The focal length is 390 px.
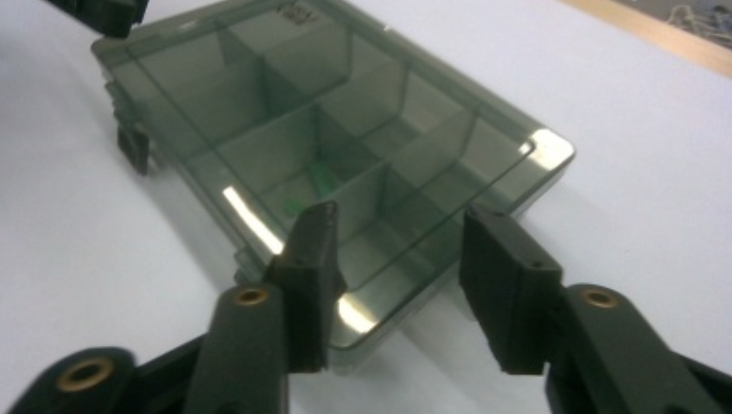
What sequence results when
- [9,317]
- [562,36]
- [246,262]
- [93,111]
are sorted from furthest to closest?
[562,36] > [93,111] > [9,317] > [246,262]

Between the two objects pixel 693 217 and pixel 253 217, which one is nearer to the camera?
pixel 253 217

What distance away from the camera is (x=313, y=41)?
21.8 centimetres

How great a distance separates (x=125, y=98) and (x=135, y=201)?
0.163 ft

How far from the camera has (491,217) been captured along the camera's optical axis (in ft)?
0.310

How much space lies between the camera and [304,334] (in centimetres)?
7.6

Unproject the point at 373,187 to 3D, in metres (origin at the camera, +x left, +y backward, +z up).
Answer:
(-0.003, -0.166, 0.008)

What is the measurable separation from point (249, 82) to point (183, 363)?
0.170 m

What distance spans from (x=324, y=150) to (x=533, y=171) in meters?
0.100

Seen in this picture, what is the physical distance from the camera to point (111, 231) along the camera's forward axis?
181 millimetres

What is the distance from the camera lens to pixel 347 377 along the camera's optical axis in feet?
0.493

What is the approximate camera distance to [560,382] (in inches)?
2.70

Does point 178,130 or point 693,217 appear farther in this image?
point 693,217

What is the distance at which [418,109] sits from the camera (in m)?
0.225

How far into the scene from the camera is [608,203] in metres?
0.208

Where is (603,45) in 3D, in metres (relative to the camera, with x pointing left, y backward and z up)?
(-0.186, -0.300, 0.127)

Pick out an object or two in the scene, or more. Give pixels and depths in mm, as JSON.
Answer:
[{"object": "box", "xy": [345, 153], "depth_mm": 181}]

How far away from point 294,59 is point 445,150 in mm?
100
